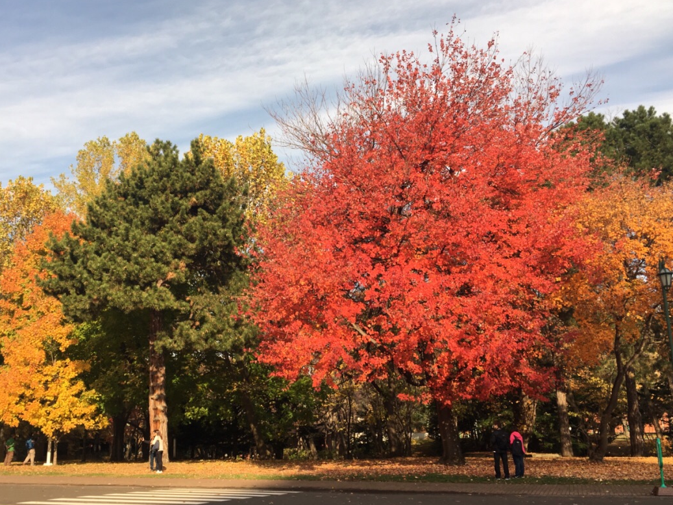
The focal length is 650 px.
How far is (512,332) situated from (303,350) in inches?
247

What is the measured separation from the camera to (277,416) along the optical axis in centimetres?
3718

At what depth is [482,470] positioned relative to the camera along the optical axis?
856 inches

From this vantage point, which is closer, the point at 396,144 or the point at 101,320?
the point at 396,144

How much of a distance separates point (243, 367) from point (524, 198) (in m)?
18.4

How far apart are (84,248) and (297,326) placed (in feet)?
42.4

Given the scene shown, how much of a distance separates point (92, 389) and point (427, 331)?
20.3 meters

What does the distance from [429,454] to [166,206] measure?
67.6 feet

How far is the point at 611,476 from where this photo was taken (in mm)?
20237

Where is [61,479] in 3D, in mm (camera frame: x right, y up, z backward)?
(-9511, -7857, -21799)

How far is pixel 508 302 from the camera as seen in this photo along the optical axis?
66.6 ft

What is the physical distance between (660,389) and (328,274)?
2997 centimetres

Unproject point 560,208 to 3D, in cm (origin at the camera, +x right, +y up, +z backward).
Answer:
(829, 164, -2440)

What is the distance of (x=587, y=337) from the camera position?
24.2 metres

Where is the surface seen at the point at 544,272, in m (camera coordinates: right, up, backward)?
(6.85, -0.68, -21.59)

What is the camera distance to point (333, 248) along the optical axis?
20.9 meters

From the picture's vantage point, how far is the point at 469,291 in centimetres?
2078

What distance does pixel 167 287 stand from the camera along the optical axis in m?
26.7

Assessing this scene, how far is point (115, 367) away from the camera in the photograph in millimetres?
33467

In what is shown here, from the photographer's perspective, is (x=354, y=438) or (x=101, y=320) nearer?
(x=101, y=320)

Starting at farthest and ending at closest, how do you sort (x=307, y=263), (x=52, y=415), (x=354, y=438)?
(x=354, y=438) > (x=52, y=415) > (x=307, y=263)

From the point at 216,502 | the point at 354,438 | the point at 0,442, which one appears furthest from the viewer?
the point at 0,442
